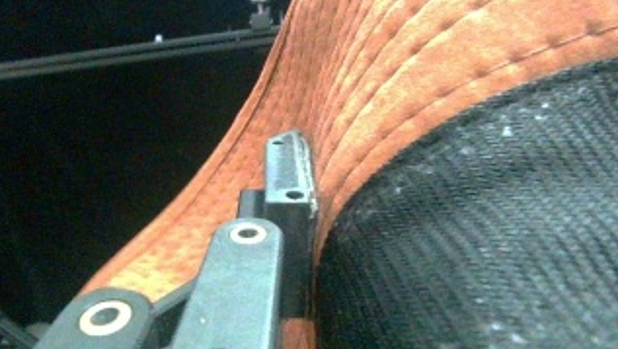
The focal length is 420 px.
Pixel [229, 32] has a depth from the camera of 35.4 in.
In camera coordinates, pixel [26, 279] has a depth of 47.1 in.
A straight line from pixel [26, 279] to pixel [153, 133] would be 24.3 in long.
Measured from the camera, pixel [45, 312] is 48.9 in away.
The estimated depth of pixel [229, 271] from the camera is 2.8 in.
Straight-line distance, pixel [229, 271] to pixel [86, 307]: 0.9 in.
As far as I can tell, pixel [86, 307] is 2.5 in from the camera.
Between pixel [153, 133] and pixel [141, 316], the object deeper in the scene is pixel [153, 133].
